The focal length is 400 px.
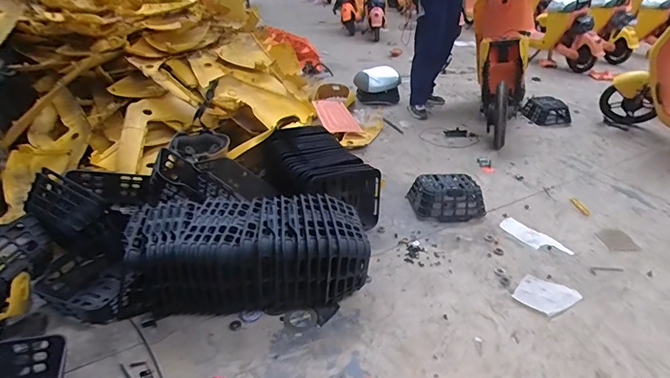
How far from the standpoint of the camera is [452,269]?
1.482m

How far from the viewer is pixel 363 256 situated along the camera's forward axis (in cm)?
124.4

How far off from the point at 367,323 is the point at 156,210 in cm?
75.8

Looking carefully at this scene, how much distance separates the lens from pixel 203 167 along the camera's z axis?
1694 millimetres

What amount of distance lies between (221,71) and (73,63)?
2.362 ft

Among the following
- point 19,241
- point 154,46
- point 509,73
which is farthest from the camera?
point 509,73

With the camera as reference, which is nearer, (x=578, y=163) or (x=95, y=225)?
(x=95, y=225)

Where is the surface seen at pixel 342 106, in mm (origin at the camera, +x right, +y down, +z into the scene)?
(49, -558, 2745)

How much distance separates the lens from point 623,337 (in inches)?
47.49

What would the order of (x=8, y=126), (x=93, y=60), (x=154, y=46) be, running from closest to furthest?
(x=8, y=126) < (x=93, y=60) < (x=154, y=46)

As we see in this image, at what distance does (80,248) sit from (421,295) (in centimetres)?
112.2

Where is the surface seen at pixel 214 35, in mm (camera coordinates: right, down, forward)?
(-708, -902, 2434)

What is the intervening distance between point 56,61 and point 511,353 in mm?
2159

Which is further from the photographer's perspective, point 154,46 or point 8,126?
point 154,46

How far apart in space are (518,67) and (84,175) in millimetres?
2367

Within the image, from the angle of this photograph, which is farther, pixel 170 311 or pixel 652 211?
pixel 652 211

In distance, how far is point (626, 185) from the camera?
80.89 inches

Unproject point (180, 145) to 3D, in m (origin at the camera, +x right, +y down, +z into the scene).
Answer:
(-0.687, -0.193, 1.837)

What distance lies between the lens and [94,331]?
3.945ft

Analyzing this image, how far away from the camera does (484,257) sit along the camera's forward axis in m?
1.546

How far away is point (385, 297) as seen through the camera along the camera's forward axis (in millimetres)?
1370

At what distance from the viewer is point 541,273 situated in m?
1.462

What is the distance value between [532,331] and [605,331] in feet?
0.757
